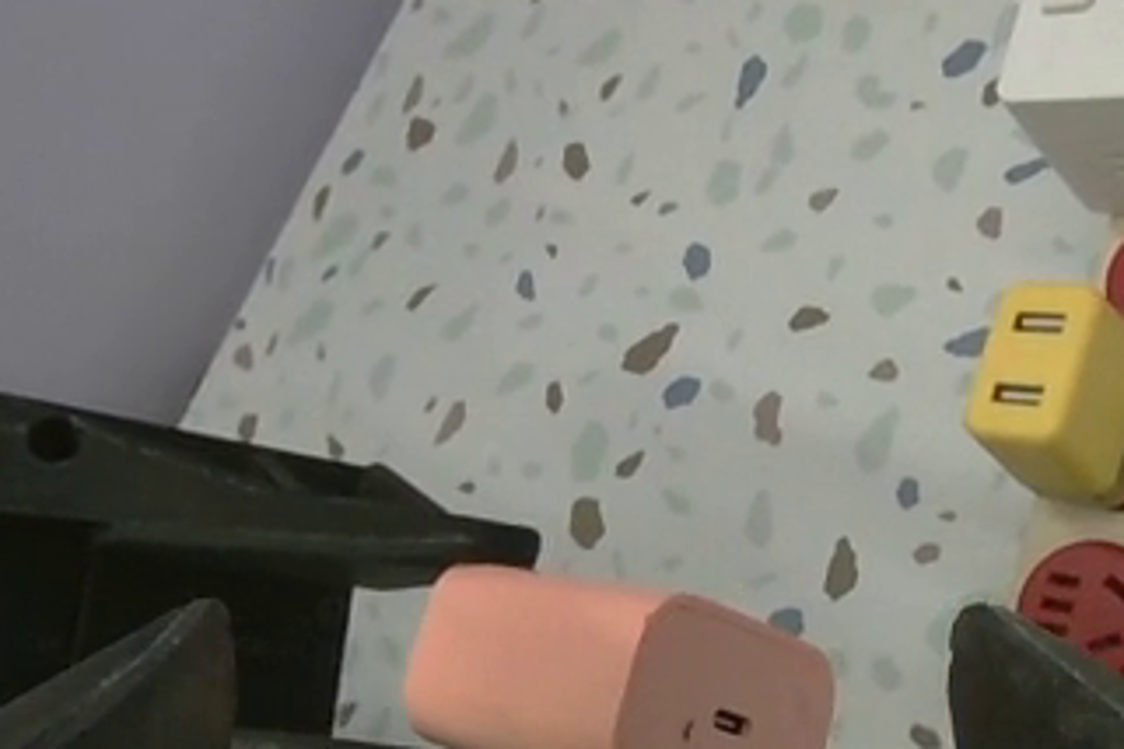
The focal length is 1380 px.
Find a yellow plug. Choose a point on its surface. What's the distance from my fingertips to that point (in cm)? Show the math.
Where the fingertips would meet: at (588, 642), depth ≈ 14.9 cm
Yellow plug: at (1059, 404), depth ≈ 30.3 cm
Forward = object depth - fingertip depth = 30.3 - 14.9 = 15.4 cm
Right of the fingertips ≈ 10.2 cm
Down from the fingertips ≈ -3.4 cm
Straight-line distance = √(forward² + right² + down²) = √(15.4² + 10.2² + (-3.4)²) = 18.8 cm
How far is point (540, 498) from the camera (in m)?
0.512
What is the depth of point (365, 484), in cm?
25.7
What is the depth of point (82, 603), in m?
0.239
